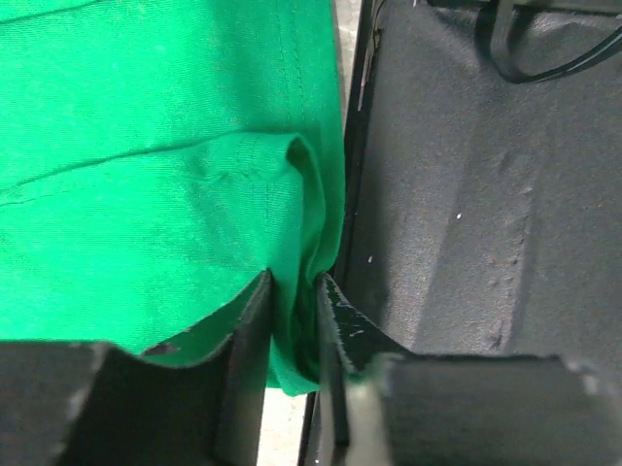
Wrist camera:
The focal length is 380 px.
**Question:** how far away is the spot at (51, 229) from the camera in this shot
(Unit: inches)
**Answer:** About 6.2 inches.

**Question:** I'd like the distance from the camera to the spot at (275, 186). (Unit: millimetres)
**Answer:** About 141 millimetres.

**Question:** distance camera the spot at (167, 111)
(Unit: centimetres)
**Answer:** About 14.5 centimetres.

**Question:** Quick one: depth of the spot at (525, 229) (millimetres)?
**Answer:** About 137 millimetres.

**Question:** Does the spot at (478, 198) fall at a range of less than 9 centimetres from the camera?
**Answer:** No.

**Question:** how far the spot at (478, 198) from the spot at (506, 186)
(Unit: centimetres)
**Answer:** About 1.0 centimetres.

